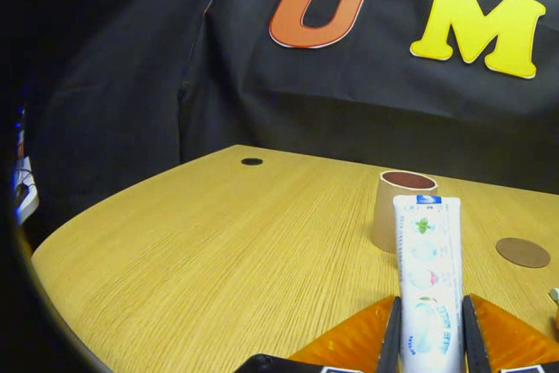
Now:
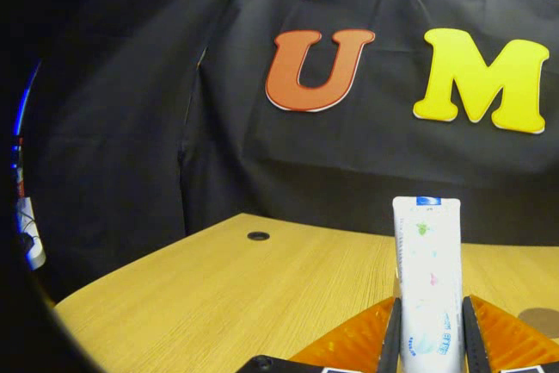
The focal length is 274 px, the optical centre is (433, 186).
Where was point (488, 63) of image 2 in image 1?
[486, 13]
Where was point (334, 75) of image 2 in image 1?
[336, 17]
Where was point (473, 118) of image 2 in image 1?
[467, 59]
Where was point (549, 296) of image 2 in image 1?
[529, 232]
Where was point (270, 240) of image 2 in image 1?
[263, 165]
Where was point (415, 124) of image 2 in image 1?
[411, 61]
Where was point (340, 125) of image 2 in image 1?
[339, 60]
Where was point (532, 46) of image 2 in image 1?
[530, 2]
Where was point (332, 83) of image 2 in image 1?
[334, 24]
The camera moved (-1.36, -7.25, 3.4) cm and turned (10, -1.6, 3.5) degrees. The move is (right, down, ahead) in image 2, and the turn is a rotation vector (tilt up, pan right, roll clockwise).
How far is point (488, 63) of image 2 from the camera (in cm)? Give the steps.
Same point in image 1: (486, 13)
Lens distortion: too large to triangulate
Depth ≈ 69.7 cm
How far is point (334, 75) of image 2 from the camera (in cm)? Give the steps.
Same point in image 1: (336, 17)
Lens distortion: too large to triangulate
Depth ≈ 69.2 cm
